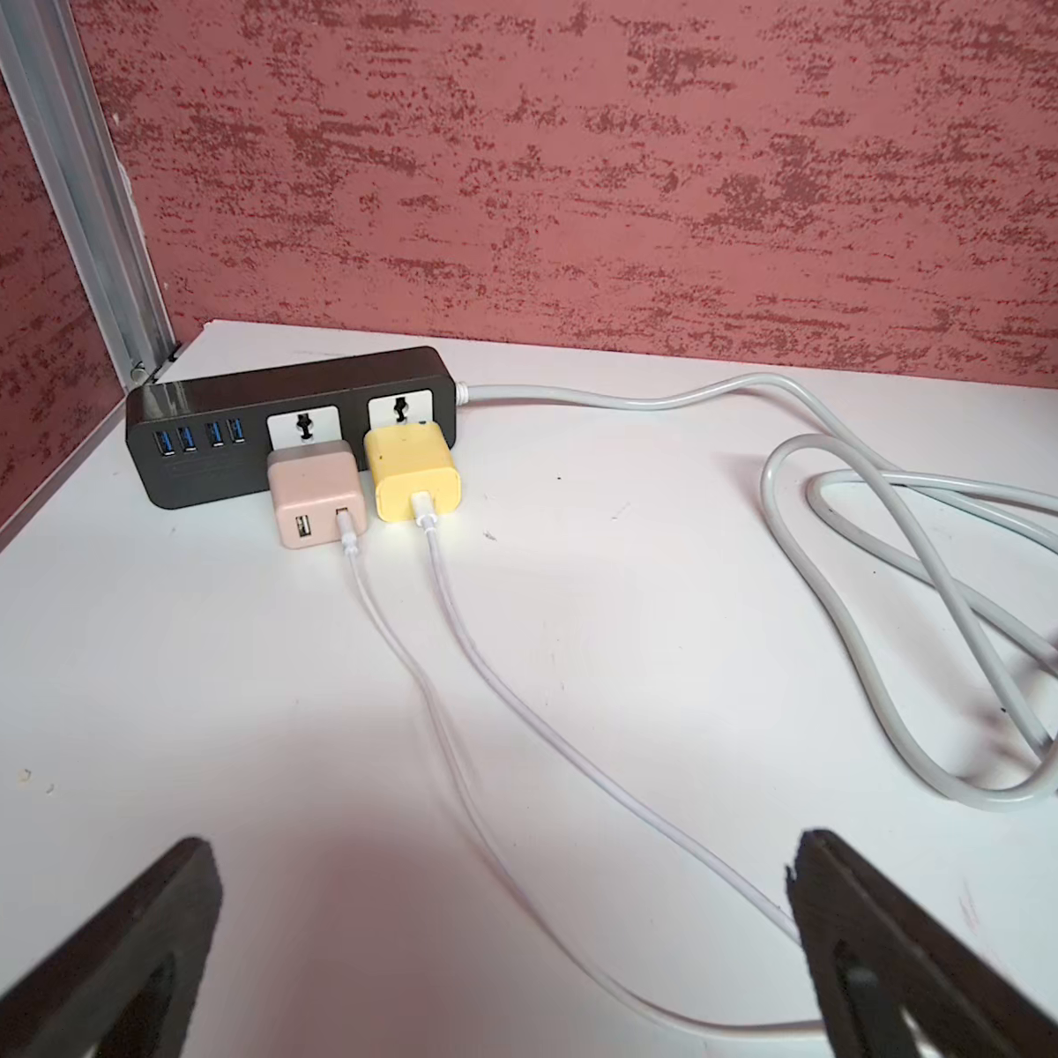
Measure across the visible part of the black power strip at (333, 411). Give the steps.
Real size ≈ 15.7 cm
Edges: (129, 452), (454, 387)
Size in the image = √((454 - 129)² + (452 - 387)²) = 331 px
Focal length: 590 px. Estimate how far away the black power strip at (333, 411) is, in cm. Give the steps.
Depth = focal length · real size / size in the image = 590 · 15.7 / 331 = 28.0 cm
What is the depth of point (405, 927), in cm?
17.6
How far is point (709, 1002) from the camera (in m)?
0.168
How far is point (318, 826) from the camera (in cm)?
19.5
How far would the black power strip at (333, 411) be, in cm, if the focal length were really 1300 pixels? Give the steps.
Depth = focal length · real size / size in the image = 1300 · 15.7 / 331 = 61.7 cm
